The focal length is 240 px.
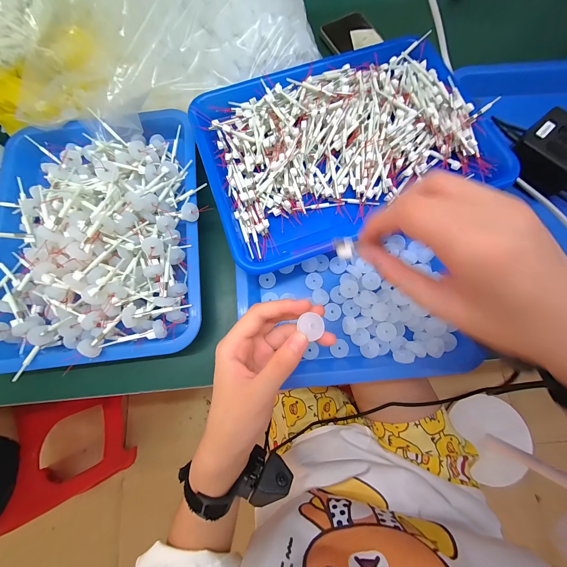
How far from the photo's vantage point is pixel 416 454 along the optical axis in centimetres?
37.4

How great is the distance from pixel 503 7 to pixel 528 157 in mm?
375

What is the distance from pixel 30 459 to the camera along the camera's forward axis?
1.937ft

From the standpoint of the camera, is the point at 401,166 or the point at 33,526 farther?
the point at 33,526

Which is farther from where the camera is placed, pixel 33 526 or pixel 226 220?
pixel 33 526

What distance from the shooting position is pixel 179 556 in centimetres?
23.5

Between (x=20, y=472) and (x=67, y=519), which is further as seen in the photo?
(x=67, y=519)

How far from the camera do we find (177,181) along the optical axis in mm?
307

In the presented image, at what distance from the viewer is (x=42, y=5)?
289mm

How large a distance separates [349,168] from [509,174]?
0.173 metres

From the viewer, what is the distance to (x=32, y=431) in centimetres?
59.1

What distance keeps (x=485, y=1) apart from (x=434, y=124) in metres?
0.395

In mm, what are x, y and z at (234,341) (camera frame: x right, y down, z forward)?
(-38, 45, 186)

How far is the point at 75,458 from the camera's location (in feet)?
3.021

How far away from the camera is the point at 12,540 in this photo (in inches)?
36.39

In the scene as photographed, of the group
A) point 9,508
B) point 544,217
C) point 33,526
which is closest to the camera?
point 544,217

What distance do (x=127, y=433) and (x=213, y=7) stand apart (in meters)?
1.253

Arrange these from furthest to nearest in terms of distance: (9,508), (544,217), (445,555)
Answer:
1. (9,508)
2. (544,217)
3. (445,555)

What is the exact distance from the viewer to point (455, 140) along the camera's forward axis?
285mm

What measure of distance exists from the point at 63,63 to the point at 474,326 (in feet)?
1.756

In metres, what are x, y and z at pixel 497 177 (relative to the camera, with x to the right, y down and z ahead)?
(0.243, -0.120, 0.270)

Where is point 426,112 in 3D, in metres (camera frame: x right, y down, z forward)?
(0.169, -0.201, 0.280)

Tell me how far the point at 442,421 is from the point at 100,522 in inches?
50.92
